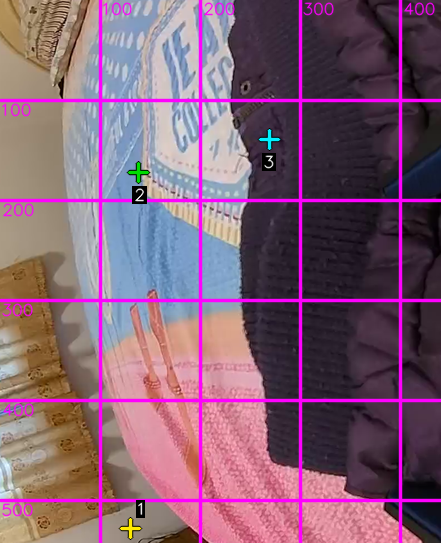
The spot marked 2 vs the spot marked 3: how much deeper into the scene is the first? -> About 0.290 meters.
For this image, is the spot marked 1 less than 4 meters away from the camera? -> Yes.
